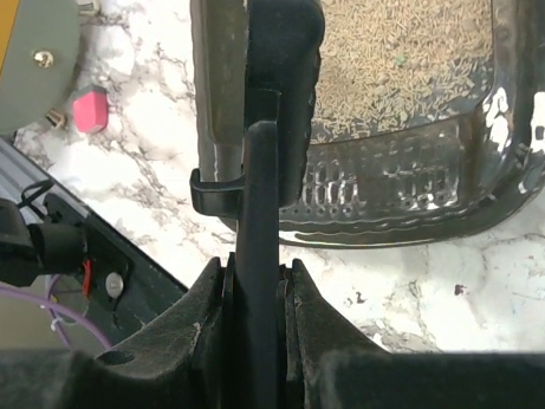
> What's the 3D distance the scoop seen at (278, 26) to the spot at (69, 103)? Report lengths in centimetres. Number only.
55
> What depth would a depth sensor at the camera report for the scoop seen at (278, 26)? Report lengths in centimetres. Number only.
15
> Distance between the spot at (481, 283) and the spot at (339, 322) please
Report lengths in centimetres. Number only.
27
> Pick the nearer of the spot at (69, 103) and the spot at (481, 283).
spot at (481, 283)
